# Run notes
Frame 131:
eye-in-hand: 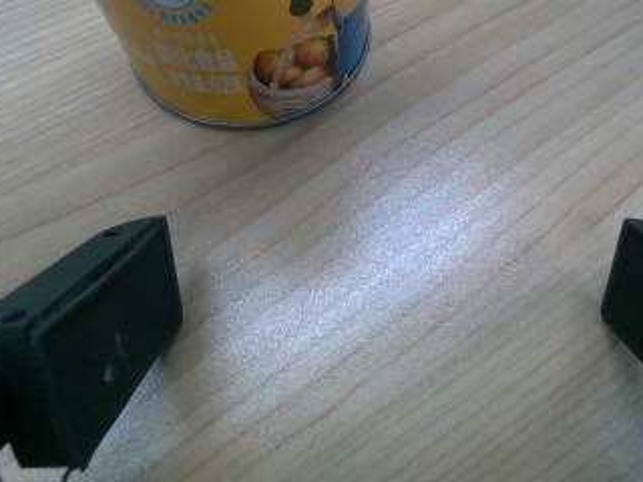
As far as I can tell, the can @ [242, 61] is 3.9 inches from the camera.
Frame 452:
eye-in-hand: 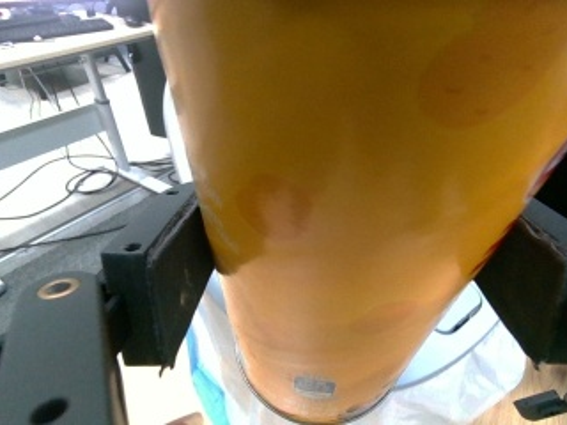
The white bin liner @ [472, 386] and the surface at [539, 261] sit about 6.3 inches from each other.
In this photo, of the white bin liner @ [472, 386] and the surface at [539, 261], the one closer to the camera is the surface at [539, 261].
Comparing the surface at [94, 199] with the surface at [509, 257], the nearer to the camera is the surface at [509, 257].
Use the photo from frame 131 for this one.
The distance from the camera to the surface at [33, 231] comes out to 4.4 inches.
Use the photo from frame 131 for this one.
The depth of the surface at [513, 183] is 4.2 inches.
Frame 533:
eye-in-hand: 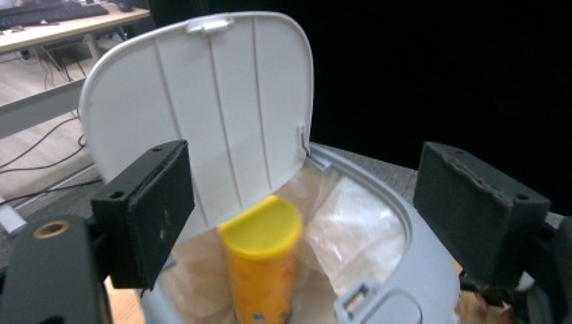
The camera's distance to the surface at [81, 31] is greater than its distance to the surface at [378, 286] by 39.7 inches.
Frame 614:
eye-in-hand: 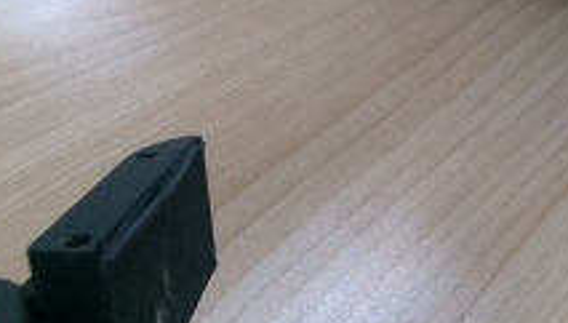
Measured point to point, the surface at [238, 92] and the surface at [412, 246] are 3.4 inches apart.
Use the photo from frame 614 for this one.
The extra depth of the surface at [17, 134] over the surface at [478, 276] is 1.9 inches.
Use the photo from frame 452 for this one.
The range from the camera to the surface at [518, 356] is 8.3 inches.
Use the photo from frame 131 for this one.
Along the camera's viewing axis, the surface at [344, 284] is 4.0 inches out.
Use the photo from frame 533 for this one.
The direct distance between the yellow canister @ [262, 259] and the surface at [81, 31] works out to 54.3 inches.
